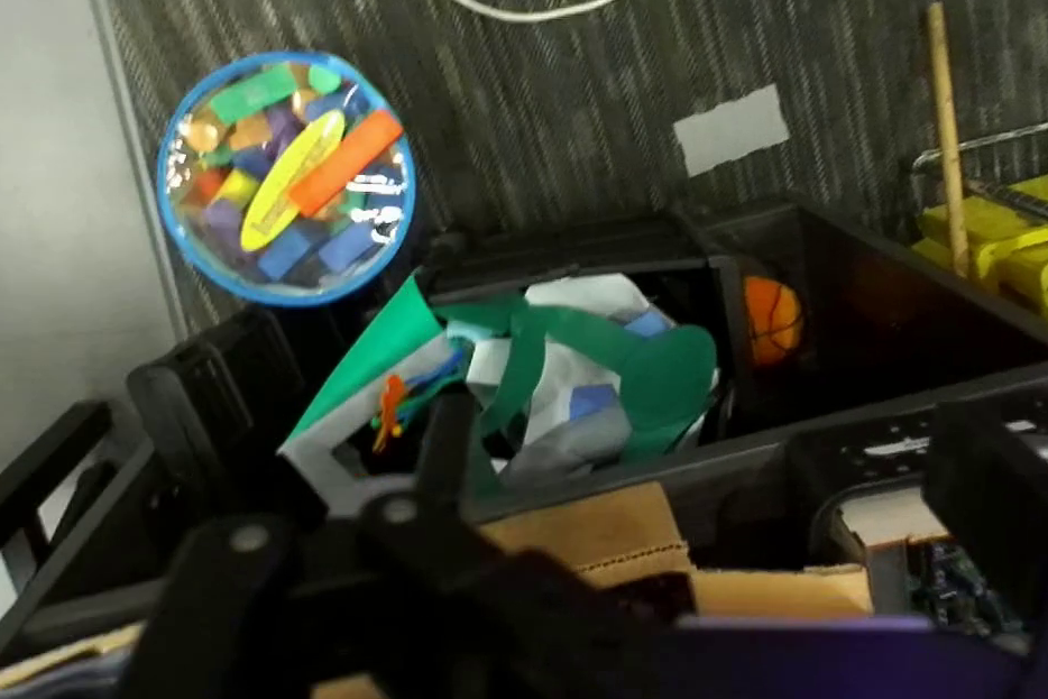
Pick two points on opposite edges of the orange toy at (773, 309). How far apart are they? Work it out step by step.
Real span ≈ 12.3 cm
Edges: (769, 279), (780, 360)
Span in the image = √((780 - 769)² + (360 - 279)²) = 82 px
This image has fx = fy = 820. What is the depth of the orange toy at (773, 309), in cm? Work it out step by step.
Depth = focal length · real span / span in the image = 820 · 12.3 / 82 = 123.0 cm
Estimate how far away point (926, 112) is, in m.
1.419
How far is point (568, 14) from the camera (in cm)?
132.8
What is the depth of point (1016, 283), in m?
1.053
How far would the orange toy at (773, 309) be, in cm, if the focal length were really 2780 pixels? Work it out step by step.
Depth = focal length · real span / span in the image = 2780 · 12.3 / 82 = 417.0 cm
